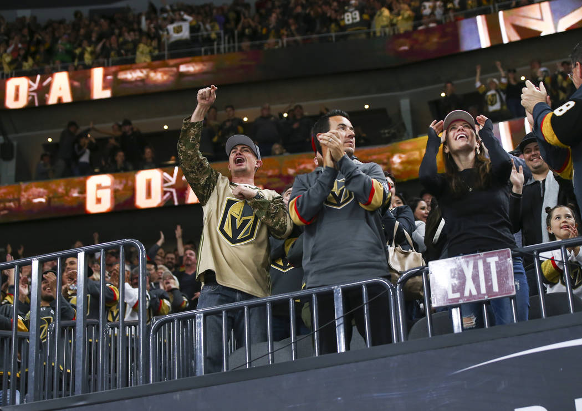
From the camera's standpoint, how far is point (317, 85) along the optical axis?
1811 centimetres

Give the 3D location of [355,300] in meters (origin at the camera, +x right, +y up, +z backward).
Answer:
(0.35, -0.52, -3.89)

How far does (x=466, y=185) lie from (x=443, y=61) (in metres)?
13.7

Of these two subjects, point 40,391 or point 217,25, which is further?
point 217,25

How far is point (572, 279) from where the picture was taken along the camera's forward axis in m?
4.54

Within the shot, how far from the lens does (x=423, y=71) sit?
17.5m

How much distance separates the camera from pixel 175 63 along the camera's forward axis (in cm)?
1803

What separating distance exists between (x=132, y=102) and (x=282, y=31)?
4.30 m

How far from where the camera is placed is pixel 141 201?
53.8 ft

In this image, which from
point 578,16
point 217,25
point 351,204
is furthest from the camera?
point 217,25

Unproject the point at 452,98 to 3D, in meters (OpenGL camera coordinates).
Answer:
(3.27, 2.17, -14.45)

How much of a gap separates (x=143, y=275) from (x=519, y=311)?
6.91 feet

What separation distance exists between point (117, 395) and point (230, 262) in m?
1.10

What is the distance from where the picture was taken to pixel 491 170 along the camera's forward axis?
4.10 m

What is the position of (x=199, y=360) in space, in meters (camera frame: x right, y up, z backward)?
(-0.52, -0.88, -4.07)

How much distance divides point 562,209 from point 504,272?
1.76 m

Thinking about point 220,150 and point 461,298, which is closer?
point 461,298

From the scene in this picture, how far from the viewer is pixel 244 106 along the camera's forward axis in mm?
18328

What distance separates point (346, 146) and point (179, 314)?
1.47 meters

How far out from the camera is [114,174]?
54.1ft

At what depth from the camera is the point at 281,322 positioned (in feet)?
15.6

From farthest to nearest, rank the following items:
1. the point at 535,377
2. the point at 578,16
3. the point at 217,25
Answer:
the point at 217,25
the point at 578,16
the point at 535,377
